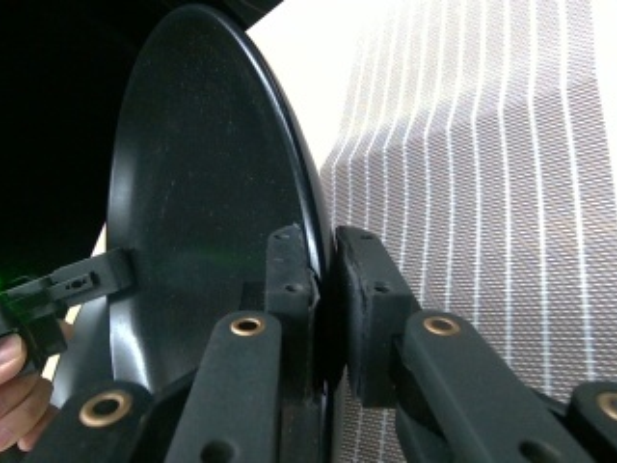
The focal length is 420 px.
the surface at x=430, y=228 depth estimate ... 8.3 in
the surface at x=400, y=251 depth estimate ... 8.6 in
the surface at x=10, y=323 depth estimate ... 8.1 in
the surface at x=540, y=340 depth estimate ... 6.2 in
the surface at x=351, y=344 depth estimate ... 3.2 in
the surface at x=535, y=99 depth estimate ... 7.8 in
